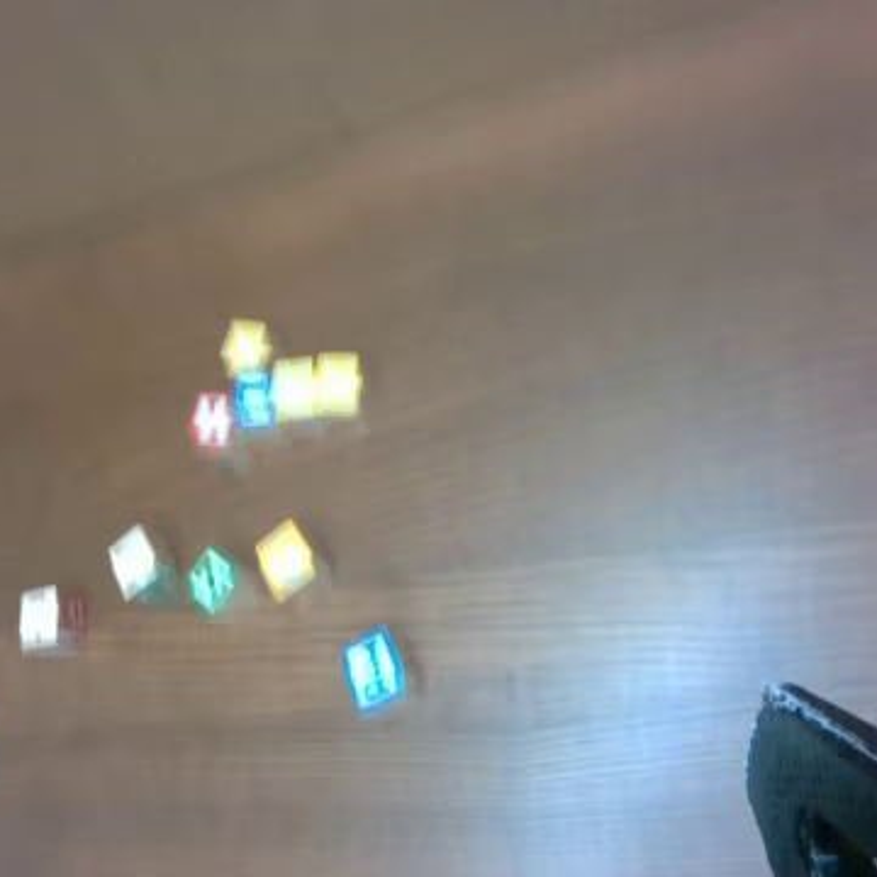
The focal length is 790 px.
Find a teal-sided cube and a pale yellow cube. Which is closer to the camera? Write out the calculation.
Teal-sided cube: pixel (373, 666), depth ≈ 43.3 cm
Pale yellow cube: pixel (286, 559), depth ≈ 48.1 cm
Depths: 43.3 < 48.1
Closer: teal-sided cube
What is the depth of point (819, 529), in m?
0.403
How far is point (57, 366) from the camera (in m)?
0.680
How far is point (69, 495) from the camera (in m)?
0.614
